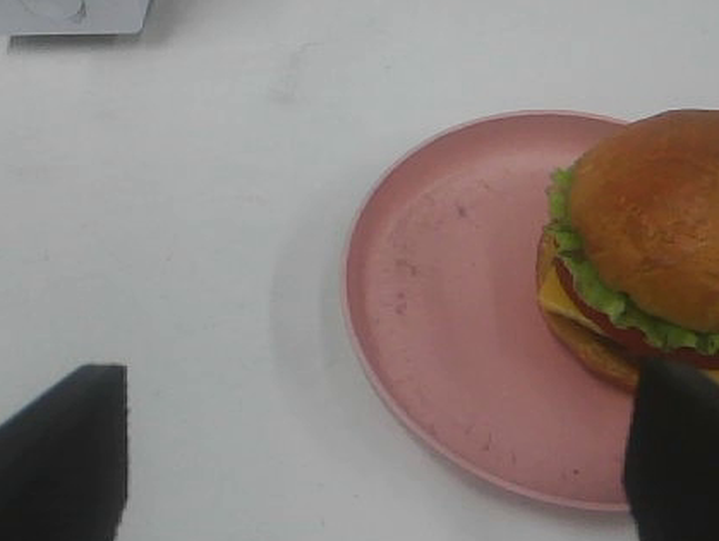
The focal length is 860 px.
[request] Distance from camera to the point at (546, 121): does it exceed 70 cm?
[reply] no
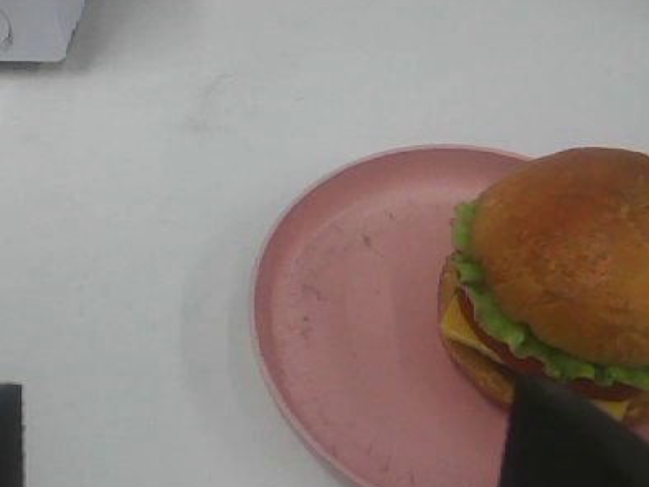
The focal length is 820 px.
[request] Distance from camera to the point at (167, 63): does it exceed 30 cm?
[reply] yes
